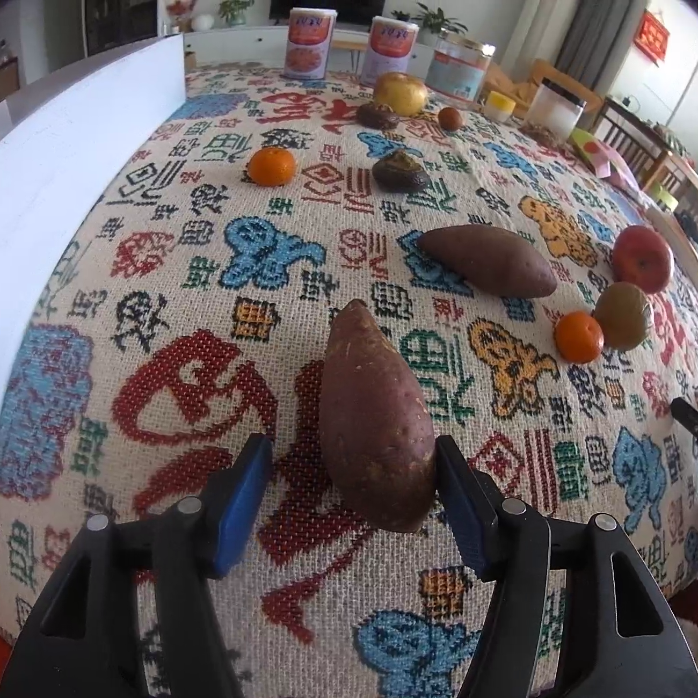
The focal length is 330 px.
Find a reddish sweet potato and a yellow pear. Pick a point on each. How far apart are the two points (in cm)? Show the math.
Reddish sweet potato: at (377, 423), depth ≈ 9.7 cm
Yellow pear: at (399, 94), depth ≈ 28.1 cm
Difference in the image plane ≈ 31.4 cm
Depth difference = 28.1 - 9.7 = 18.4 cm
Distance = √(difference in the image plane² + depth difference²) = √(31.4² + 18.4²) = 36.4 cm
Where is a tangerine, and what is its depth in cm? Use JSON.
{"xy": [577, 336], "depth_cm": 15.9}
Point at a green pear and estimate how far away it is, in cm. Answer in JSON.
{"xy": [624, 316], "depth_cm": 16.2}
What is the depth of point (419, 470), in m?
0.10
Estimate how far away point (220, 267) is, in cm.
16.4
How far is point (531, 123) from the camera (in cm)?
39.3
